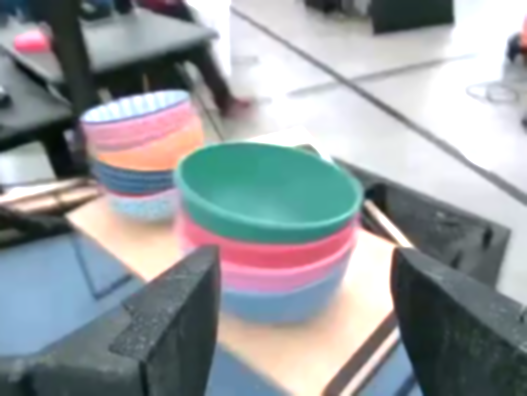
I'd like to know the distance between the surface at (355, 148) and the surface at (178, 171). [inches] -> 118.4in
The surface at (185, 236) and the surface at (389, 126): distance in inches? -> 132.0in
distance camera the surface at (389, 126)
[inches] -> 138.6in
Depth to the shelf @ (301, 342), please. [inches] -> 15.8in
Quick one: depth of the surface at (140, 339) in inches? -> 2.6in
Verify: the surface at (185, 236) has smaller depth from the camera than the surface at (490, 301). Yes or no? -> no
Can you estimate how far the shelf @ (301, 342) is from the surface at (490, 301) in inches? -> 13.4in
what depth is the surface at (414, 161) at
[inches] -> 120.5in
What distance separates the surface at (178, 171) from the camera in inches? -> 14.6in
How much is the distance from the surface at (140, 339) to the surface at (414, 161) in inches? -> 124.9in
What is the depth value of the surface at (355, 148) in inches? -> 128.8in
